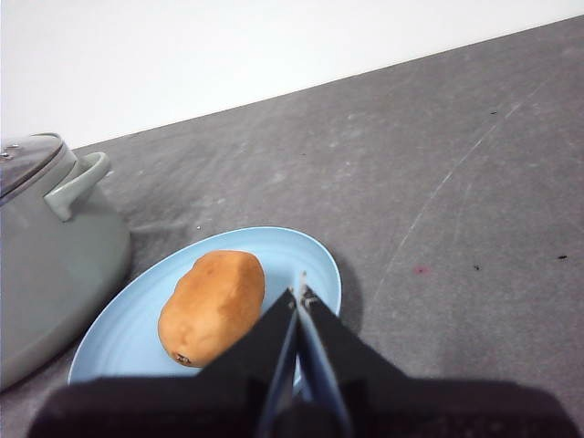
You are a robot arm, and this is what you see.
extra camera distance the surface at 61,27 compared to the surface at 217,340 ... 0.530 metres
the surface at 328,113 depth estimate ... 0.626 metres
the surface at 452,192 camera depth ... 0.368 metres
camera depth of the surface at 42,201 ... 0.312 metres
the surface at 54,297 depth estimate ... 0.316 metres
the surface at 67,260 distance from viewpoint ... 0.326 metres
